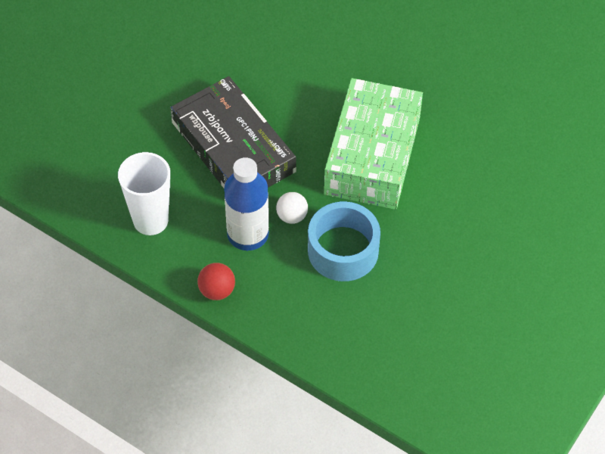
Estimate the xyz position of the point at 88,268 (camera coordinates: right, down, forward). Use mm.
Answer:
(-427, 82, 3035)

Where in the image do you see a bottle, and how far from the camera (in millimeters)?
[246, 206], 1962 millimeters

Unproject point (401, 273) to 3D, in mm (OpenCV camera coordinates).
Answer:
(132, 62, 2037)

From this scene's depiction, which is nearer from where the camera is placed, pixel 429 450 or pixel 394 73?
pixel 429 450

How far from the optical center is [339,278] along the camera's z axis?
202.3 cm

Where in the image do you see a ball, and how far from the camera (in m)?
(216, 281), 1.975 m

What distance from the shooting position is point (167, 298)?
6.613 feet

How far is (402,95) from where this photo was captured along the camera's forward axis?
2.117 metres

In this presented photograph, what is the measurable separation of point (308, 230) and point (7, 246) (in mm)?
1157

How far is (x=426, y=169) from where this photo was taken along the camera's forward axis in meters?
2.128

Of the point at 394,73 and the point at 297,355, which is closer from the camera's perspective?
the point at 297,355

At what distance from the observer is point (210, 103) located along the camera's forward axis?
2138mm

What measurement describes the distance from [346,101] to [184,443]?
96.7cm

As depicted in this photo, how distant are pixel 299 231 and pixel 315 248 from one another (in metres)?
0.078

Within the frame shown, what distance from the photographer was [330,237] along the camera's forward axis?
6.779ft

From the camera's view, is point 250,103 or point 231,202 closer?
point 231,202

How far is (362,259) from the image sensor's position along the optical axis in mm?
1995

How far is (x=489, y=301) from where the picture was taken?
6.612 feet

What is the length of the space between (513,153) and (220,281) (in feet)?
1.542
